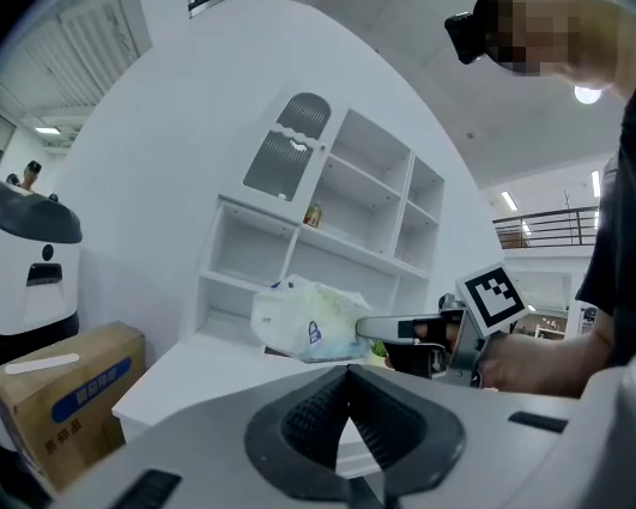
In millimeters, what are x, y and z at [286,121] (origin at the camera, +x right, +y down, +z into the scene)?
(-133, -523, 639)

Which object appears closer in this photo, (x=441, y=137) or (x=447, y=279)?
(x=447, y=279)

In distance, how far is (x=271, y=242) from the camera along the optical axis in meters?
0.836

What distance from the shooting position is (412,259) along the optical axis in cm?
93.2

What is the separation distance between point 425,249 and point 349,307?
2.818 feet

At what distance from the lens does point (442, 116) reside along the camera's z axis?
3.099m

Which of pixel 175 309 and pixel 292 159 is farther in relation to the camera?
pixel 175 309

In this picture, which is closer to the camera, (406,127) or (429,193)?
(429,193)

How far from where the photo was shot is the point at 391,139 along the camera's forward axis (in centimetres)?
81.2

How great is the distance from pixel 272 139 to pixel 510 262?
480.1 centimetres

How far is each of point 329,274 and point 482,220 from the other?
5.524ft

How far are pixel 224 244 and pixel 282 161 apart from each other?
414 mm

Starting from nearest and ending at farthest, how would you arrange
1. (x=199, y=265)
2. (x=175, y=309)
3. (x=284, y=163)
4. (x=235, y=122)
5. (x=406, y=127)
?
(x=199, y=265)
(x=284, y=163)
(x=175, y=309)
(x=235, y=122)
(x=406, y=127)

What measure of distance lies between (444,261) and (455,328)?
4.225 feet

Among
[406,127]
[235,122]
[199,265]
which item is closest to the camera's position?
[199,265]

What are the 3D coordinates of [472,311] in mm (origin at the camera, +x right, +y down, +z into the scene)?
(145, 52, 128)

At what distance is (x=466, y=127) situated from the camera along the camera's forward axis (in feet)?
9.942

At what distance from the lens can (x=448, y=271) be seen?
3.809ft

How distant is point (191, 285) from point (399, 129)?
153.9cm

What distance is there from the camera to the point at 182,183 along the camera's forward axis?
757 millimetres

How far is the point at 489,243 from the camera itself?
4.560 ft

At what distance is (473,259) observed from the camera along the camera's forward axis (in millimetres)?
1275

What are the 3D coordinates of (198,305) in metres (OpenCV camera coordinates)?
(-0.426, 0.171, 0.573)
